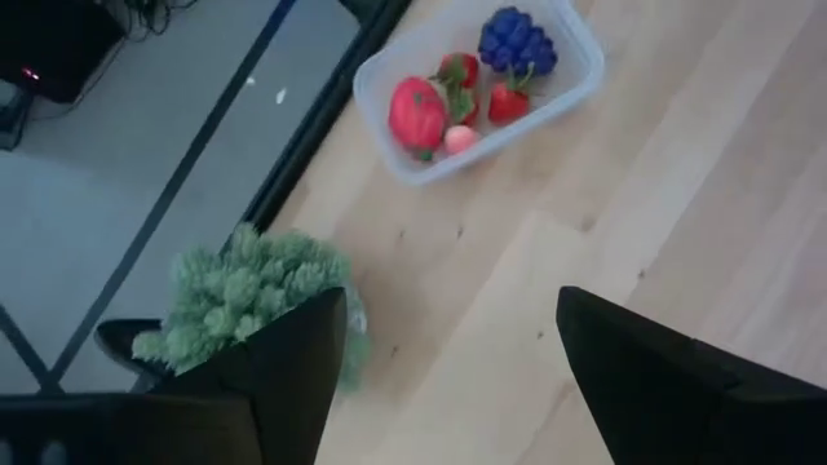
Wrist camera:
camera to the red fruit at pixel 416,115 distance pls
Use millimeters. No need to be exact.
=> 329
More than 70 millimetres wide: is that true of the red fruit at pixel 416,115? Return a boolean.
=> false
Length of the straight line joining the green plant at pixel 246,296 and the strawberry at pixel 508,102, in millimeters? No need to be exact.
=> 235
